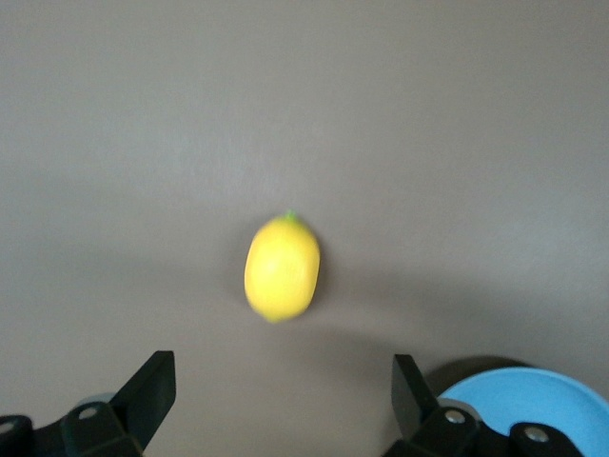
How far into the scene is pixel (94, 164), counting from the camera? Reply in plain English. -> It's 0.36 m away.
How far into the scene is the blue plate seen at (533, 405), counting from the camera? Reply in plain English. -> It's 0.33 m away.
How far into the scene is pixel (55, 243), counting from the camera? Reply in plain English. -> It's 0.37 m away.
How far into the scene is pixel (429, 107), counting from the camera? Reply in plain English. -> It's 0.34 m away.
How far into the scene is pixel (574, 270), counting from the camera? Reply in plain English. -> It's 0.34 m away.
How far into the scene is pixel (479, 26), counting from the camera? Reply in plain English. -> It's 0.33 m away.
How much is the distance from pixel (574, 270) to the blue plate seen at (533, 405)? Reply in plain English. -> Around 0.13 m.
